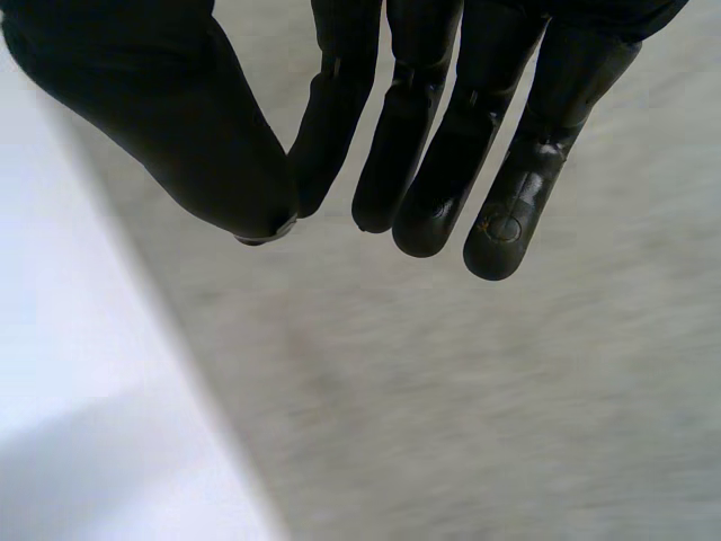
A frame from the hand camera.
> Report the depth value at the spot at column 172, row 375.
61.0 centimetres
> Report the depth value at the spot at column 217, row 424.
60.5 centimetres
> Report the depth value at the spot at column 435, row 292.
56.3 centimetres
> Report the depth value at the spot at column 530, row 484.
54.6 centimetres
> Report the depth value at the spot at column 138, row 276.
62.1 centimetres
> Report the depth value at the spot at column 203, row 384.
60.8 centimetres
